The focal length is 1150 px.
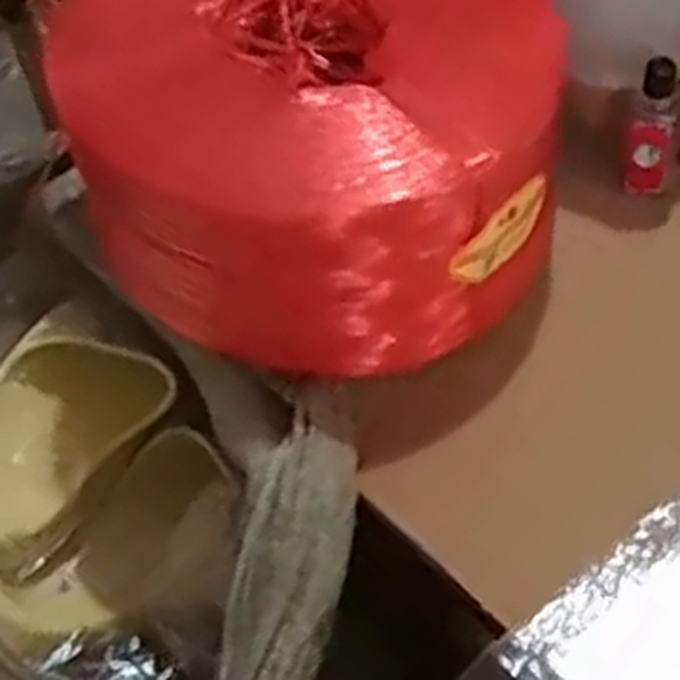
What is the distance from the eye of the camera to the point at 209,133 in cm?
56.9

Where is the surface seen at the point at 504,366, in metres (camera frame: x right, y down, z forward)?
(0.086, 0.013, 0.600)

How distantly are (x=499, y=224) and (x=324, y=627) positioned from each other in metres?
0.201

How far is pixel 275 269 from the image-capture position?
0.571m

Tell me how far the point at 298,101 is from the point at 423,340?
0.139m

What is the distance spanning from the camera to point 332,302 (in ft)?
1.887

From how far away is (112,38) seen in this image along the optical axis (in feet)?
1.995

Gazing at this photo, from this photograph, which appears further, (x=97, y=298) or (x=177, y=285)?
(x=97, y=298)

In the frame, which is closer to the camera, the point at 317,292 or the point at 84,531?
the point at 317,292

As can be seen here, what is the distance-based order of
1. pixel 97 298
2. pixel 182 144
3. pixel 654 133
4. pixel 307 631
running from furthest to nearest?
pixel 97 298 > pixel 654 133 > pixel 182 144 > pixel 307 631

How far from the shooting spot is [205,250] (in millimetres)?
587

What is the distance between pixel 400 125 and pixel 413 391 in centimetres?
13.6

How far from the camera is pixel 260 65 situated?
571 millimetres

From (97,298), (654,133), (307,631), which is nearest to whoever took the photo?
(307,631)

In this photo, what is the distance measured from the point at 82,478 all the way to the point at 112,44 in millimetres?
270

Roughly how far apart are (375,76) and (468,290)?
119 millimetres

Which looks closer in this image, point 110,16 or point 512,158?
point 512,158

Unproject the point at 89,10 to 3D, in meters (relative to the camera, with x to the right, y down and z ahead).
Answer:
(-0.135, -0.178, 0.612)

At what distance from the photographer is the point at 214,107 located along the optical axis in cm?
57.1

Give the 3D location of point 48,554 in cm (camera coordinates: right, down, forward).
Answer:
(-16.1, 11.7, 67.2)

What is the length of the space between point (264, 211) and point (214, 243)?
4.1cm

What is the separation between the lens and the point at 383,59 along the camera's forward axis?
1.882 feet

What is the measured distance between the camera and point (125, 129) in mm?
584
